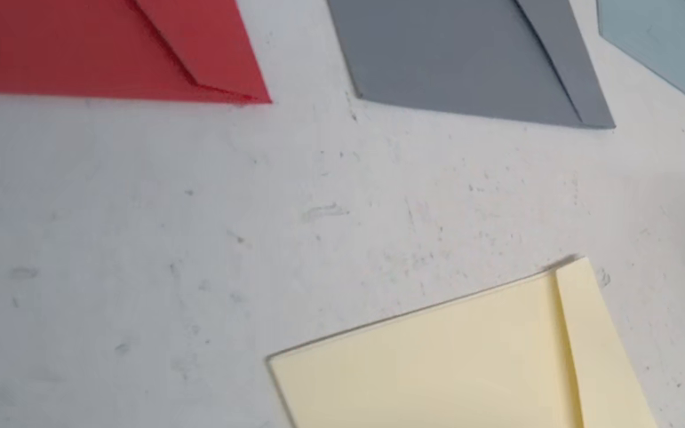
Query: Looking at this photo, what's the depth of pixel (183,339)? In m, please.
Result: 0.147m
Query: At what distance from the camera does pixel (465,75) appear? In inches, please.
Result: 8.6in
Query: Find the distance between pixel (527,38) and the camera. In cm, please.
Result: 24.3cm
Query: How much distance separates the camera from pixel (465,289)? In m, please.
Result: 0.180m
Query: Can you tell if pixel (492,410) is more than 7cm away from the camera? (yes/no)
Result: yes
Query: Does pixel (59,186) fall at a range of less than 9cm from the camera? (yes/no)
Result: no
